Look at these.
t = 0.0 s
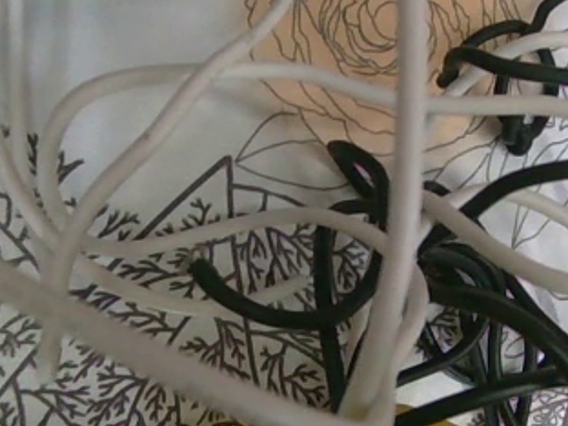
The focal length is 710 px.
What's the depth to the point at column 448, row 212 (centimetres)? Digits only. 8.0
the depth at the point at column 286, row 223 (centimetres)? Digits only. 9.2
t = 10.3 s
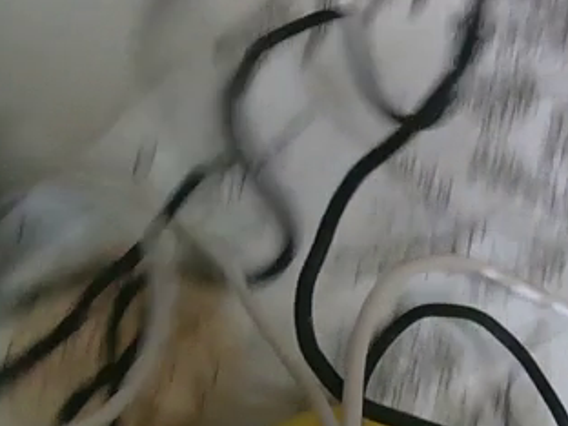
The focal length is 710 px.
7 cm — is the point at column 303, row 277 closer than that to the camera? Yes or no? No
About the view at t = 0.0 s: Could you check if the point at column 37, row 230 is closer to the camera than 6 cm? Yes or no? No
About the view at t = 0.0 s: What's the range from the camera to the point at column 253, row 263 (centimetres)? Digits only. 9.2
